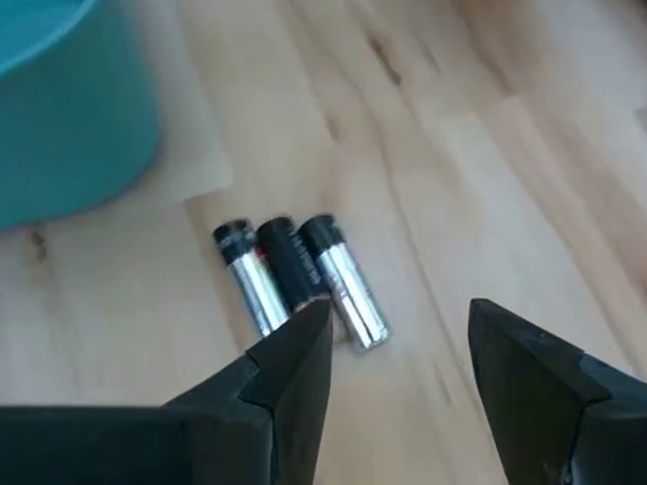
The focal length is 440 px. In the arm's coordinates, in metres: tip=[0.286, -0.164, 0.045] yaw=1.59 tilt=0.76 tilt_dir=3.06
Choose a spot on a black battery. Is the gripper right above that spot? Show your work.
Black battery: at (302, 287)
Spot straight below the gripper: (374, 348)
Offset right in the picture: about -0.026 m
Offset up in the picture: about 0.018 m
Picture right, in the arm's axes = (cos(yaw), sin(yaw)) = (cos(1.59), sin(1.59)) = (-0.019, 1.000)
Picture up, in the arm's axes = (-sin(yaw), cos(yaw)) = (-1.000, -0.019)
Move = offset right * picture right + offset up * picture up = -0.026 * (-0.019, 1.000) + 0.018 * (-1.000, -0.019) = (-0.018, -0.026) m
Target = tip + move = (0.286, -0.164) + (-0.018, -0.026) = (0.268, -0.190) m
Length of the move = sqrt((-0.018)^2 + (-0.026)^2) = 0.032 m
Lined up (within 0.02 m)? 0.032 >= 0.02, so no
